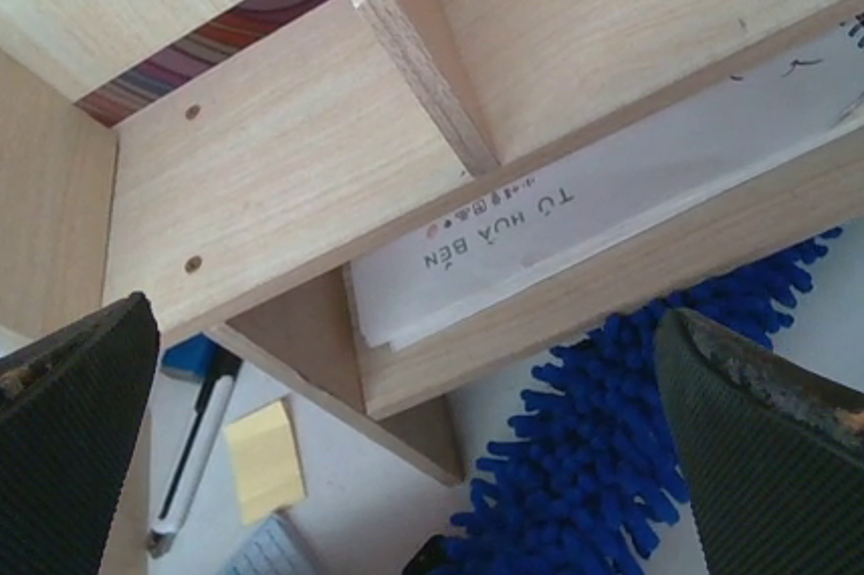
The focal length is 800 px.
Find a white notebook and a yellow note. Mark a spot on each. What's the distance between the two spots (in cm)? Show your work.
White notebook: pixel (764, 118), depth ≈ 36.9 cm
Yellow note: pixel (261, 440), depth ≈ 57.9 cm
Gap across the image ≈ 34.1 cm
Depth gap = 57.9 - 36.9 = 21.0 cm
Distance = √(gap across the image² + depth gap²) = √(34.1² + 21.0²) = 40.0 cm
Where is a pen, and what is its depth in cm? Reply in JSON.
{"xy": [221, 376], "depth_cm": 62.6}
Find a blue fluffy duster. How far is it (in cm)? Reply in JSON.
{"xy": [574, 497], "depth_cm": 35.1}
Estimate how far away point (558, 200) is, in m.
0.402
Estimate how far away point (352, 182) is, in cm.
31.6
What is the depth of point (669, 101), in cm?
27.7
